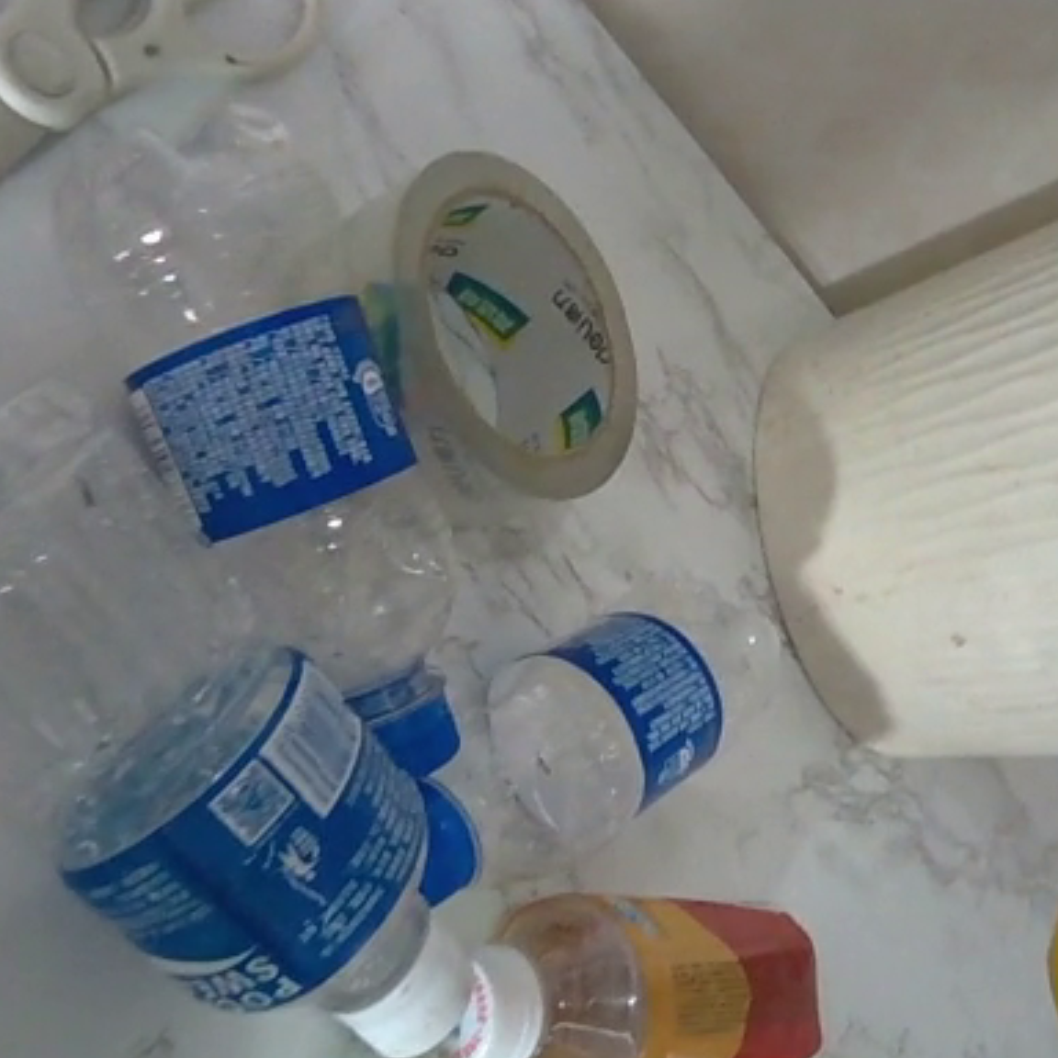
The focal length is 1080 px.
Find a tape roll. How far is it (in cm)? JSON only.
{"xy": [511, 320], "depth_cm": 35.3}
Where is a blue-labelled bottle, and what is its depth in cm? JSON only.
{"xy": [252, 844], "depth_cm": 19.6}
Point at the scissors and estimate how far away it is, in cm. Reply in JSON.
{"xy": [78, 42], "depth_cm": 26.1}
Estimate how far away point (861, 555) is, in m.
0.444
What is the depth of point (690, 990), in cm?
28.5
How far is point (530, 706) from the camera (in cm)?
28.4
